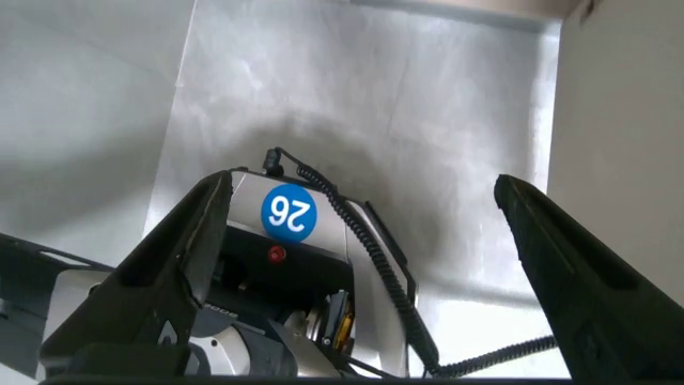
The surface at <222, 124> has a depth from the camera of 87 cm.
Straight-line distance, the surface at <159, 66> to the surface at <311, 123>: 39 cm.
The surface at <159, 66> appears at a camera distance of 83 cm.
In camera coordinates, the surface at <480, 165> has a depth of 75 cm.
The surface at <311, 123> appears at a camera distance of 83 cm.
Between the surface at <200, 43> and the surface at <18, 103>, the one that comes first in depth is the surface at <18, 103>.
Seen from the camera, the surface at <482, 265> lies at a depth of 76 cm.
